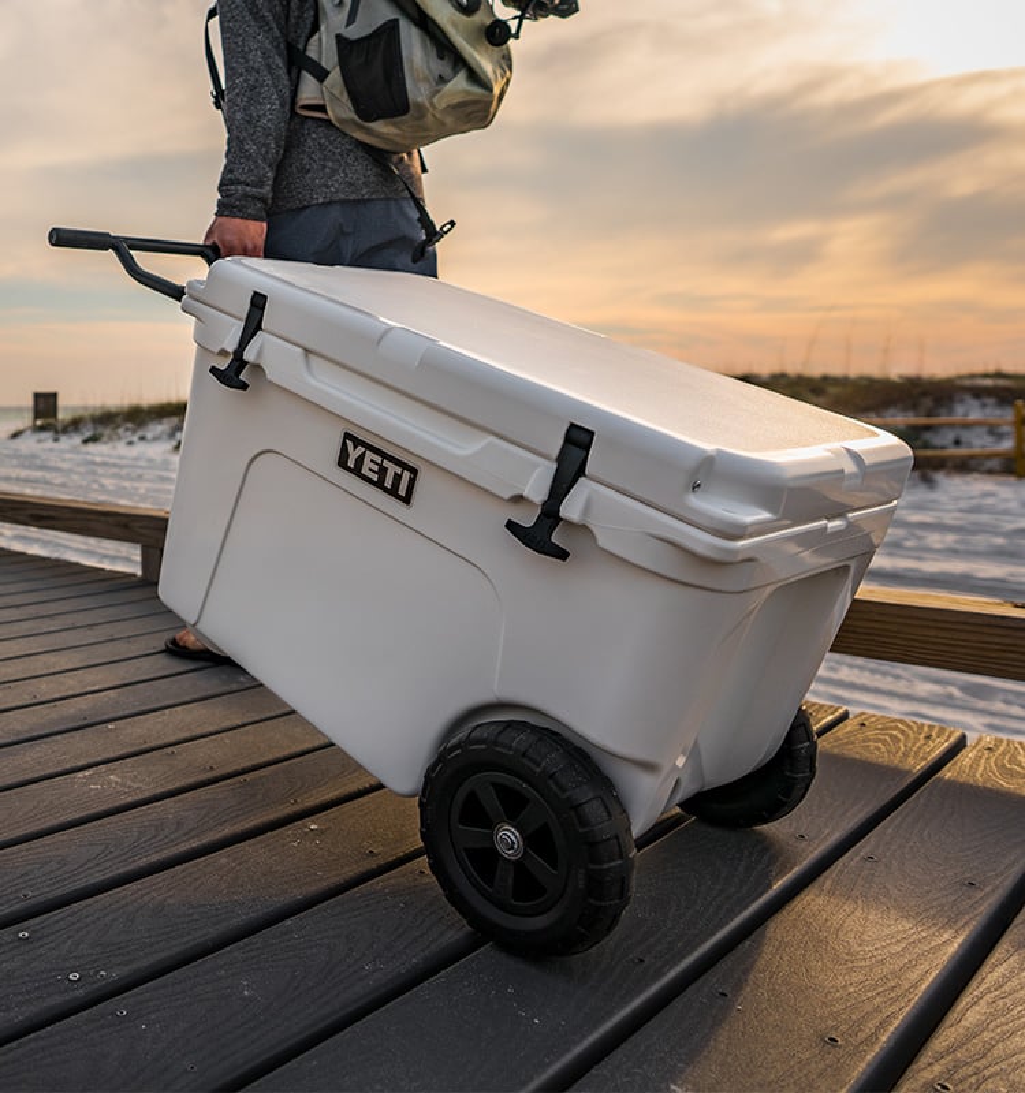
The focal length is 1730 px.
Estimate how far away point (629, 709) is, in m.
1.688
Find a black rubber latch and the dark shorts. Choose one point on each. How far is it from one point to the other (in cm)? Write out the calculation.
Black rubber latch: pixel (556, 495), depth ~ 167.6 cm
Dark shorts: pixel (351, 235), depth ~ 254.5 cm
Difference in the image plane ~ 49.3 cm
Depth difference = 254.5 - 167.6 = 86.9 cm
Distance = sqrt(difference in the image plane**2 + depth difference**2) = sqrt(49.3**2 + 86.9**2) = 99.9 cm
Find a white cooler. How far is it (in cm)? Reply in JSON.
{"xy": [510, 548], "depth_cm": 175.2}
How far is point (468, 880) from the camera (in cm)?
180.5
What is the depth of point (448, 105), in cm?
240.1
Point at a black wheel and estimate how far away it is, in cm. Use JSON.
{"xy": [526, 839], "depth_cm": 176.1}
